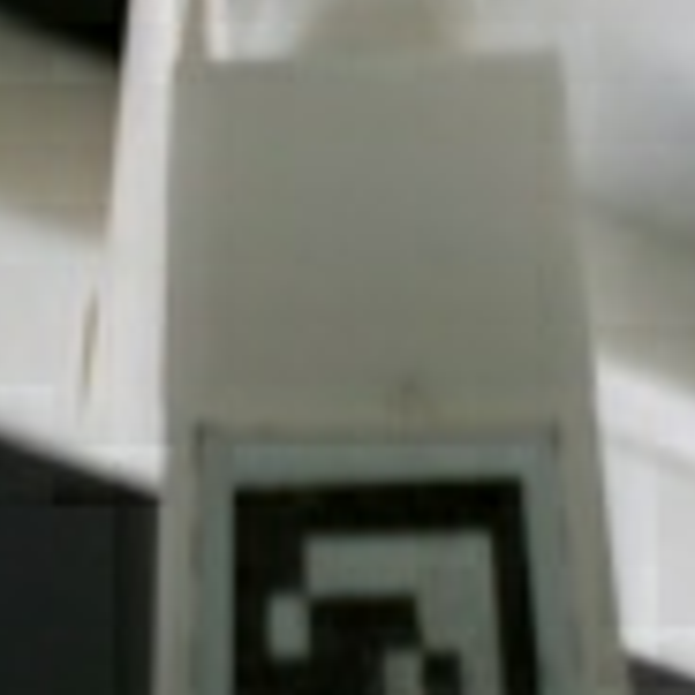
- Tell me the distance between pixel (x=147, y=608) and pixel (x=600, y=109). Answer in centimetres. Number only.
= 9.5
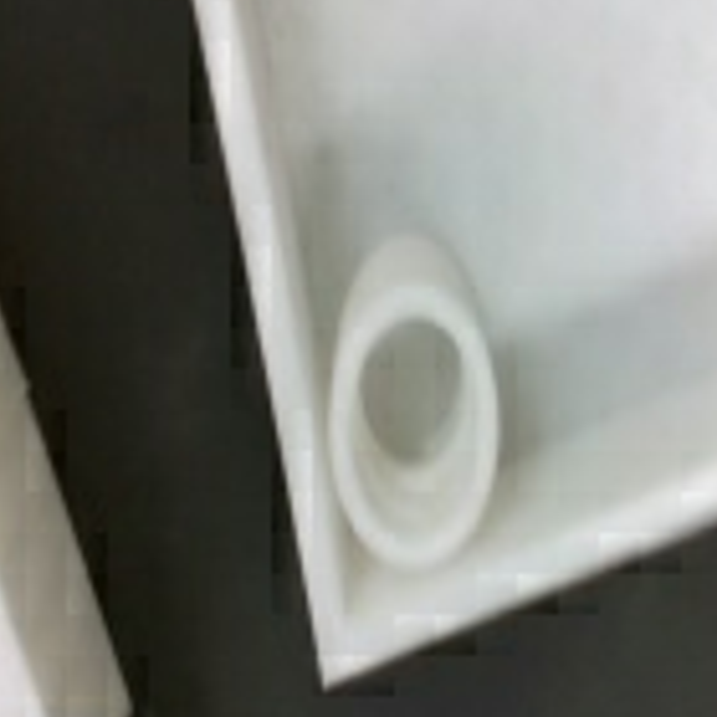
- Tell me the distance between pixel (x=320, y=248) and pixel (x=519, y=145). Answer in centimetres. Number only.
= 4.5
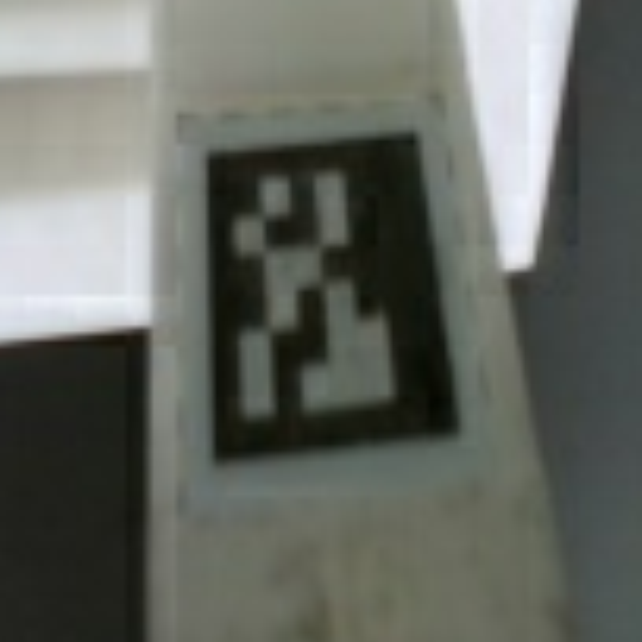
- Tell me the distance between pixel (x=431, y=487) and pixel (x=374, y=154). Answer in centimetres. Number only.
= 2.0
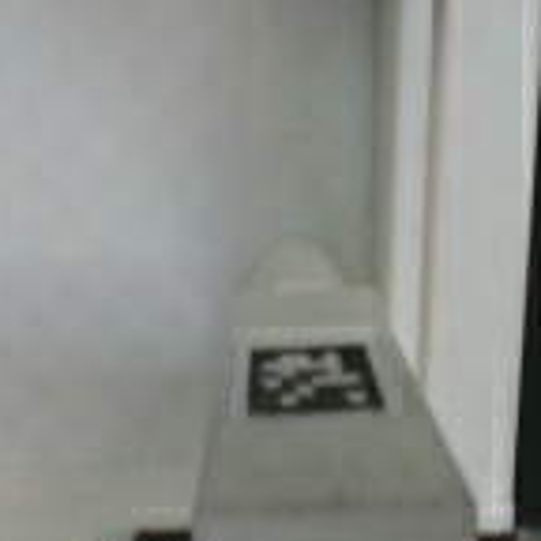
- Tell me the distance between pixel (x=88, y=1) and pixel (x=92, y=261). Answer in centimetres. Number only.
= 3.6
